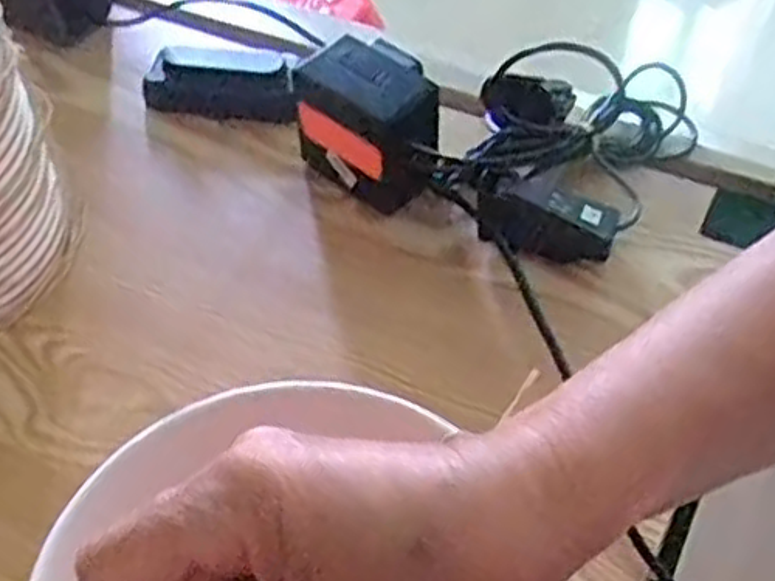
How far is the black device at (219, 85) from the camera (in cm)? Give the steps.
Endpoints: (142, 79), (294, 90)
Physical size ~ 10.1 cm
Size in the image = sqrt((294 - 142)**2 + (90 - 79)**2) = 152 px
Focal length ~ 910 px
Depth = focal length * physical size / size in the image = 910 * 10.1 / 152 = 60.5 cm
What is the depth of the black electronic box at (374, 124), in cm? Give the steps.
Endpoints: (379, 39), (380, 213)
Physical size ~ 10.4 cm
Size in the image = sqrt((380 - 379)**2 + (213 - 39)**2) = 174 px
Depth = focal length * physical size / size in the image = 910 * 10.4 / 174 = 54.4 cm
